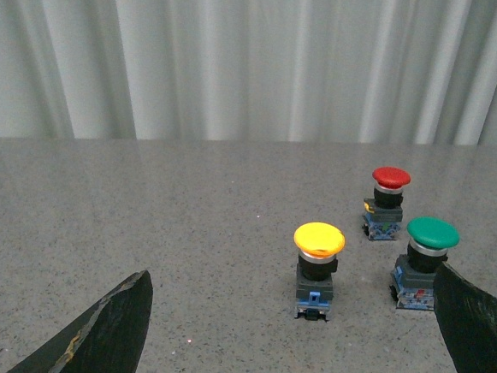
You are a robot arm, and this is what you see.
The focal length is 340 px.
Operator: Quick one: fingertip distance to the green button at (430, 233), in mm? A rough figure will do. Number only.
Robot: 206
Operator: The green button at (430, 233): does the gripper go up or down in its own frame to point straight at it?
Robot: down
